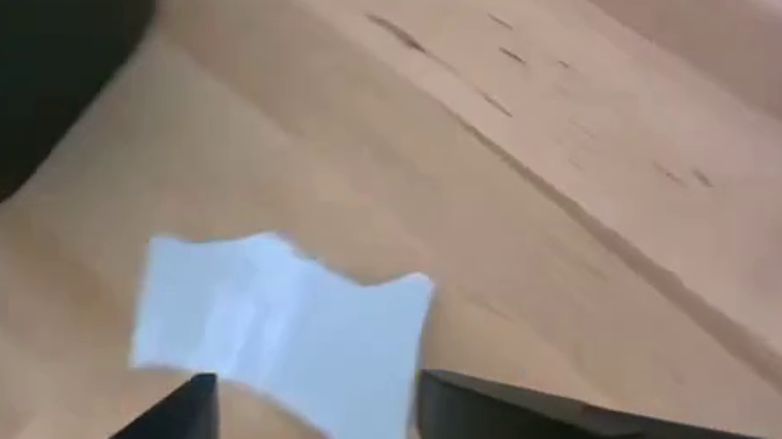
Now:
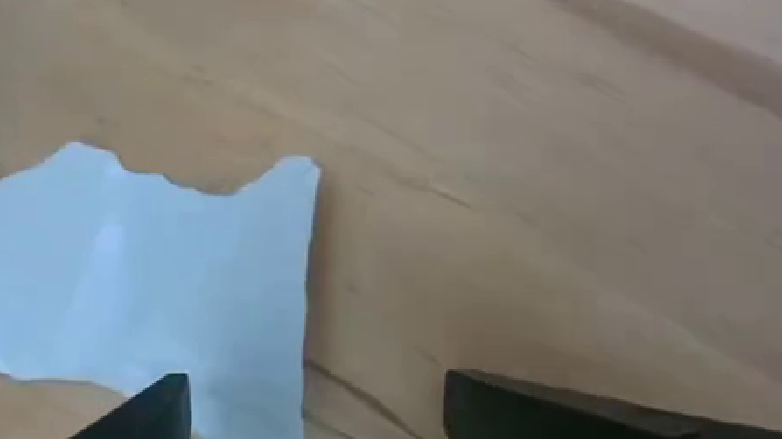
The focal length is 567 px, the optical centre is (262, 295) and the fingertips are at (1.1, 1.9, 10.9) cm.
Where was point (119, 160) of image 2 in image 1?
[293, 249]
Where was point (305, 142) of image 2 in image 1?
[424, 267]
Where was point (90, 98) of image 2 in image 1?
[278, 206]
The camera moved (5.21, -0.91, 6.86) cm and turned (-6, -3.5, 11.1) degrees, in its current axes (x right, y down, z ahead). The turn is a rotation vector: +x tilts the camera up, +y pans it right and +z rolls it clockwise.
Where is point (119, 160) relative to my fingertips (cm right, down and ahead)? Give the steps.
In image 1: (293, 249)
Lens distortion: small
Corrected for the turn = (293, 249) rotated by (6, 3.5, -11.1) degrees = (313, 180)
Disparity in x = 313 - 119 = 194 px
Pixels from centre = 313 - 262 = 51 px
Depth = (focal length × move right - pixels from centre × move ahead) / disparity = (567 × 5.21 - 51 × 6.86) / 194 = (2954.07 - 349.86) / 194 = 2604.21 / 194 = 13.4 cm
Right of the camera = (x - centre x) × depth / focal length = (119 - 262) × 13.4 / 567 = -3.4 cm
Down from the camera = (y - centre y) × depth / focal length = (160 - 295) × 13.4 / 567 = -3.2 cm
From the fingertips = (right, down, depth) - fingertips = (-3.4, -3.2, 13.4) - (1.1, 1.9, 10.9) = (-4.5, -5.1, 2.5) cm
Between the fingers? no
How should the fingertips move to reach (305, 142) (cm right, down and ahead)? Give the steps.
In image 1: (424, 267)
Lens distortion: small
Corrected for the turn = (424, 267) rotated by (6, 3.5, -11.1) degrees = (450, 171)
Disparity in x = 450 - 305 = 145 px
Pixels from centre = 450 - 262 = 188 px
Depth = (focal length × move right - pixels from centre × move ahead) / disparity = (567 × 5.21 - 188 × 6.86) / 145 = (2954.07 - 1289.68) / 145 = 1664.39 / 145 = 11.5 cm
Right of the camera = (x - centre x) × depth / focal length = (305 - 262) × 11.5 / 567 = 0.9 cm
Down from the camera = (y - centre y) × depth / focal length = (142 - 295) × 11.5 / 567 = -3.1 cm
From the fingertips = (right, down, depth) - fingertips = (0.9, -3.1, 11.5) - (1.1, 1.9, 10.9) = (-0.2, -5.0, 0.6) cm
Between the fingers? no
